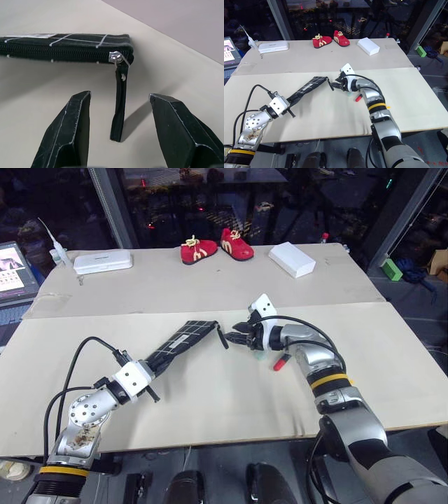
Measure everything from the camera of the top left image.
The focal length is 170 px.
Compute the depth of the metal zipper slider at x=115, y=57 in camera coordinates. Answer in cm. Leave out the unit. 13.1
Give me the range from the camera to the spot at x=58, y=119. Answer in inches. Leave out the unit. 2.7
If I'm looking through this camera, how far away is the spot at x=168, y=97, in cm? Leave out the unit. 9.3
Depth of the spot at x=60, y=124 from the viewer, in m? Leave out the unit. 0.065
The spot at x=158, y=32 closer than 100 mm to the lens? no
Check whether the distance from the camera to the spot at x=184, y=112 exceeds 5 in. no
